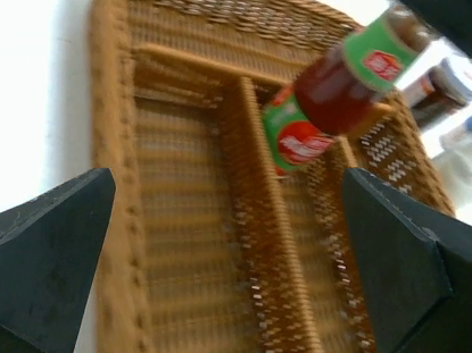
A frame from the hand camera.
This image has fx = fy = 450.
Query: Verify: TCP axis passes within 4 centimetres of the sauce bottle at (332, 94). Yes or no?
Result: no
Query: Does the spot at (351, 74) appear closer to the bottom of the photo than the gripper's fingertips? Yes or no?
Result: no
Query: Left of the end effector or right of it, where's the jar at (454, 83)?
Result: right
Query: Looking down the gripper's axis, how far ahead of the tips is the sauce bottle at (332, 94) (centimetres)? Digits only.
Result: 10.9
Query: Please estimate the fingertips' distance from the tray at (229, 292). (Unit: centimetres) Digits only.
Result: 16.0
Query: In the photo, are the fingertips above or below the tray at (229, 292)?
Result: above
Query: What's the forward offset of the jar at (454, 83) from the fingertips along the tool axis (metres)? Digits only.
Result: 0.253
